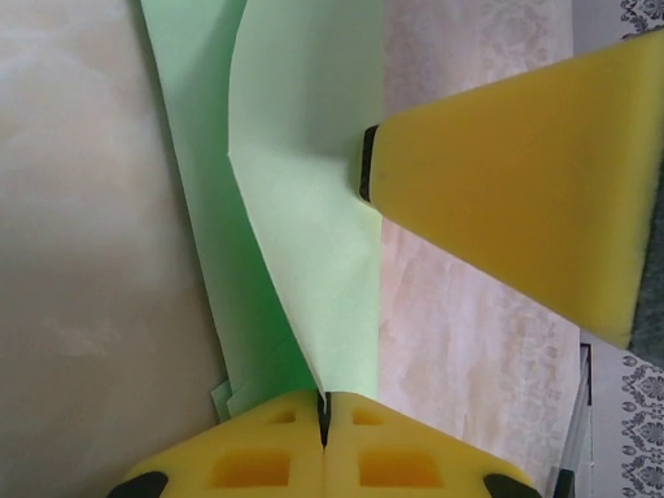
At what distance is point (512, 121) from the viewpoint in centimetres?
6.1

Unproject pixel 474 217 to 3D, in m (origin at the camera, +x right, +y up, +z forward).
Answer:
(0.018, 0.004, 0.066)

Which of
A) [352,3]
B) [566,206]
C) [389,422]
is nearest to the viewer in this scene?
[566,206]

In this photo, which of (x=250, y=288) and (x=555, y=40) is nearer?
(x=250, y=288)

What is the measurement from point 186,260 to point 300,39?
46 mm

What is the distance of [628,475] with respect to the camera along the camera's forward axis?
2.082 ft

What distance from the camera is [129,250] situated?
2.82 inches

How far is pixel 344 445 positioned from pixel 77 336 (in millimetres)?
39

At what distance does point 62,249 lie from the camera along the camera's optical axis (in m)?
0.063

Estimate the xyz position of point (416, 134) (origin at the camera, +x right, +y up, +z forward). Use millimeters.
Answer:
(12, 16, 71)

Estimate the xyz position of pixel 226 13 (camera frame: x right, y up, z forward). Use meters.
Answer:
(-0.017, 0.038, 0.082)

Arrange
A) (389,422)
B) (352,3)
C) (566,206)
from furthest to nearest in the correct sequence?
(352,3), (389,422), (566,206)

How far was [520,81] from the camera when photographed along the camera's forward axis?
0.198 feet

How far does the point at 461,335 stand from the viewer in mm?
199

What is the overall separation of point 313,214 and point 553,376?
0.354m

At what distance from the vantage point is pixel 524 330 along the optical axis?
30.0 centimetres

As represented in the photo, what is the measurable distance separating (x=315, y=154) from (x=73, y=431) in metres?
0.060

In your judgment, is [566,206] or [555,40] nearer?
[566,206]

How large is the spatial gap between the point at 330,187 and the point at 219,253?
2.7 cm

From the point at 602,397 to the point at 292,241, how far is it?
65.4 centimetres

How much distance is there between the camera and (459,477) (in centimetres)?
6.4

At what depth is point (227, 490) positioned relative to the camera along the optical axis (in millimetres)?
61
